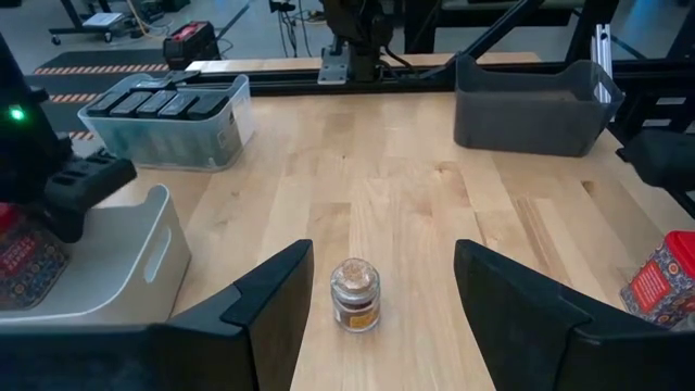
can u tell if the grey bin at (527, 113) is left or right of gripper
right
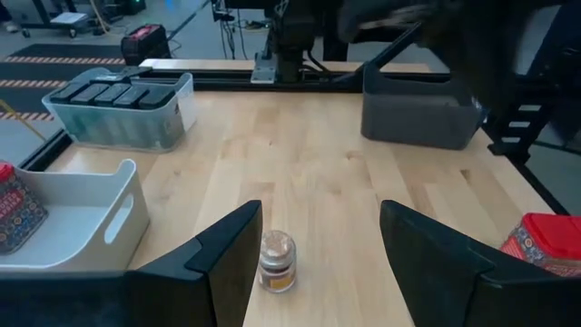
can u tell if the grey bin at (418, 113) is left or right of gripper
right
